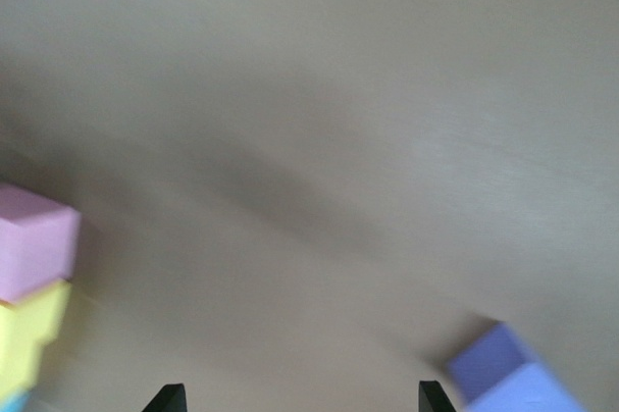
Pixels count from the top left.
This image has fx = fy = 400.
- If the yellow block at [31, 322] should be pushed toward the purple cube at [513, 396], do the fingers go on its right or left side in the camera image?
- left
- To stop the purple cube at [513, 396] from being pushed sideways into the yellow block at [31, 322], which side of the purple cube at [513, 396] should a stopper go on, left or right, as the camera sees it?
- left
